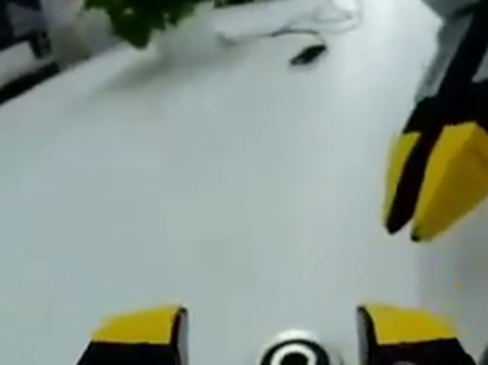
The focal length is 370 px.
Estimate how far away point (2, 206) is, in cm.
34.7
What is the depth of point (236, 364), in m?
0.164
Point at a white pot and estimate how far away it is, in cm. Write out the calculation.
Pixel: (188, 42)
Opposite edges: (163, 59), (213, 26)
Size in the image = √((213 - 163)² + (59 - 26)²) = 60 px
True size ≈ 13.0 cm
Depth = focal length · true size / size in the image = 370 · 13.0 / 60 = 80.2 cm
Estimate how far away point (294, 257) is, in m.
0.231
